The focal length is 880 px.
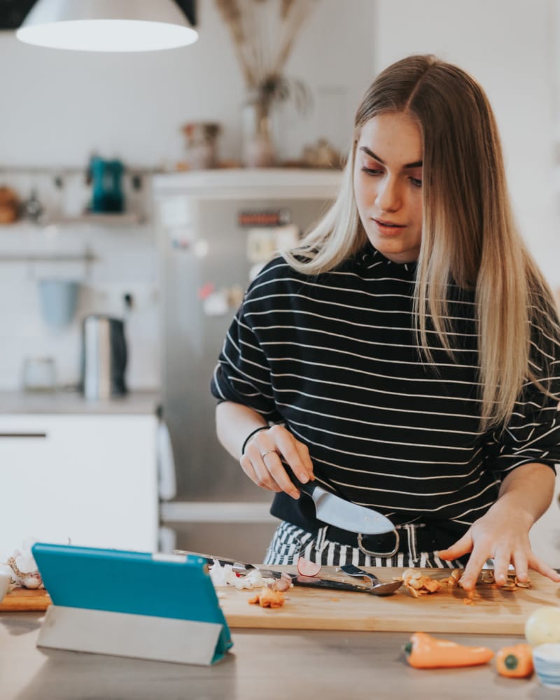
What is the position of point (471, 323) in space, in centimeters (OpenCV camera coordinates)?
(28, -4, 130)

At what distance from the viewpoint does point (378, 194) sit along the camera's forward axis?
1219 mm

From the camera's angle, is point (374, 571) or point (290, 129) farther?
point (290, 129)

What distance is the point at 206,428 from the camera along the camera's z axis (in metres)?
3.12

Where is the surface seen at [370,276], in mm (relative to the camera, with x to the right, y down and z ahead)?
(139, -112, 1350)

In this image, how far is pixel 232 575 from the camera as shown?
110cm

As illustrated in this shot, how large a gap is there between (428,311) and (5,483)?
2.09 m

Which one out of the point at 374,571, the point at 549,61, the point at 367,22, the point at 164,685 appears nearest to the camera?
the point at 164,685

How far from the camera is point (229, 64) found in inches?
139

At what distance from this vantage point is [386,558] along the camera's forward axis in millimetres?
1247

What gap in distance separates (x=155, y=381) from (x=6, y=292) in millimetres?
706

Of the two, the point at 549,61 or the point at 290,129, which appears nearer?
the point at 549,61

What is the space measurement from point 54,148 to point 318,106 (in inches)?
42.8

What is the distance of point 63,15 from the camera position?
134cm

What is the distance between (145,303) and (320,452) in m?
2.39

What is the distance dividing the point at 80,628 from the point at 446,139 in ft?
2.53

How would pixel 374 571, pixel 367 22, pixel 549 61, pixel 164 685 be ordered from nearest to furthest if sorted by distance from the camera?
pixel 164 685, pixel 374 571, pixel 549 61, pixel 367 22

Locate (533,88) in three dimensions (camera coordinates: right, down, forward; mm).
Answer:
(811, -838, 2822)

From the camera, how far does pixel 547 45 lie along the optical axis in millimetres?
2824

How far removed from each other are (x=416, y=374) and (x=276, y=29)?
259cm

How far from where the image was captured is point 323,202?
3078 millimetres

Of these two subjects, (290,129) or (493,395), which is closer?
(493,395)

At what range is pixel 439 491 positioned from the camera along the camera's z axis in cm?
127
